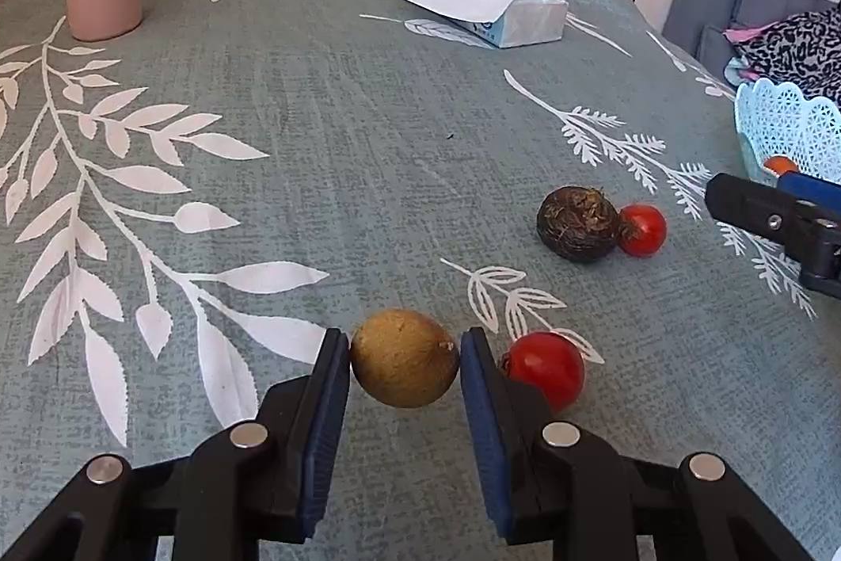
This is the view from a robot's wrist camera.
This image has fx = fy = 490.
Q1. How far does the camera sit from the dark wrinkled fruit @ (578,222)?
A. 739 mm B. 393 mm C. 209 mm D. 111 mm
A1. C

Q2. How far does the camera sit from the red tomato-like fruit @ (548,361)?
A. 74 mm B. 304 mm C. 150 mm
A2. C

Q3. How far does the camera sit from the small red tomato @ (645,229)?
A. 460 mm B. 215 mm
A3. B

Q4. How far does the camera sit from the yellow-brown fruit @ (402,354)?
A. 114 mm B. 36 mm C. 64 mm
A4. A

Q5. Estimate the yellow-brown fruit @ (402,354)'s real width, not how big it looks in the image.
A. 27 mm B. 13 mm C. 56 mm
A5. A

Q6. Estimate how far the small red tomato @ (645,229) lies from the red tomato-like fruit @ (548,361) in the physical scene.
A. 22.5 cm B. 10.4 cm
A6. B

